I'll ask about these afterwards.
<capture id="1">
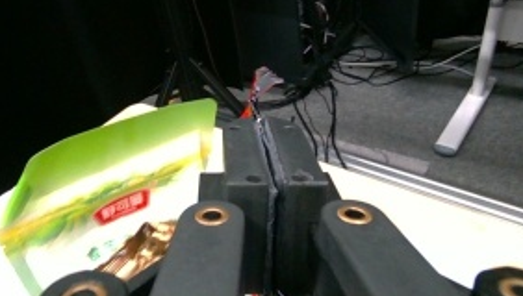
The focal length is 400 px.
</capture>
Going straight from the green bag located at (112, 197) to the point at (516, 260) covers 0.4 meters.
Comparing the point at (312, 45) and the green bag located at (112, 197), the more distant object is the point at (312, 45).
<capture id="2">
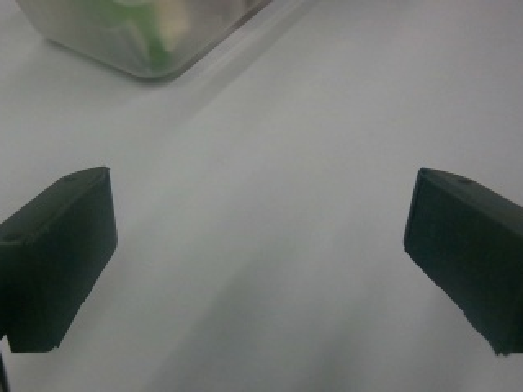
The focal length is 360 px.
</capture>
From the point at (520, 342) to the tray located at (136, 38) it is 0.2 meters.
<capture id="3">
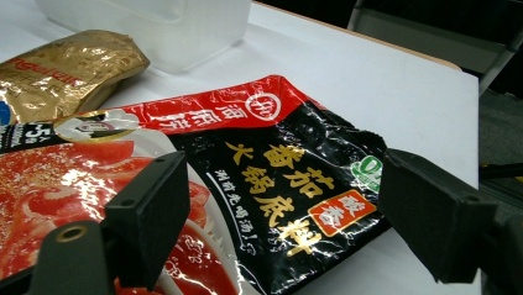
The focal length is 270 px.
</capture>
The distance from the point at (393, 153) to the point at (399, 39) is 1.7 meters.
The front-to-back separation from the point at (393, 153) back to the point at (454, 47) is 1.3 meters.
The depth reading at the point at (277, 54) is 0.3 meters.
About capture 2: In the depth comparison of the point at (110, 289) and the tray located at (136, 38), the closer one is the point at (110, 289).
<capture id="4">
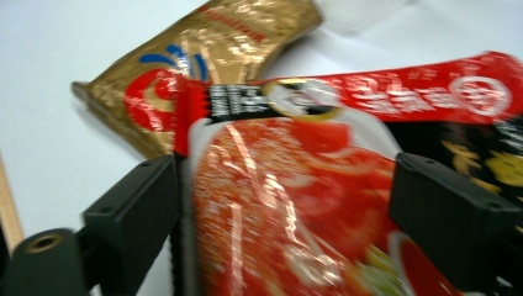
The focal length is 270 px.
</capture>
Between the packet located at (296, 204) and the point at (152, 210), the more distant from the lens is the packet located at (296, 204).
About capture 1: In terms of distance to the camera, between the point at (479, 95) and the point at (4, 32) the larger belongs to the point at (479, 95).
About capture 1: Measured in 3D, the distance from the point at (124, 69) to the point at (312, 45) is 0.8 meters.
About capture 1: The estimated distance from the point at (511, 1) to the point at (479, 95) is 0.4 meters.
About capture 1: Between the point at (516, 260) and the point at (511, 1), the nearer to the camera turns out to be the point at (516, 260).
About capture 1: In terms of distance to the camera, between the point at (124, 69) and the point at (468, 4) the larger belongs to the point at (468, 4).
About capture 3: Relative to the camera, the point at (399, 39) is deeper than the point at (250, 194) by 1.4 meters.
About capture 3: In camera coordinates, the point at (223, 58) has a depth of 0.3 meters.
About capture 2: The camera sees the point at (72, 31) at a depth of 0.2 meters.
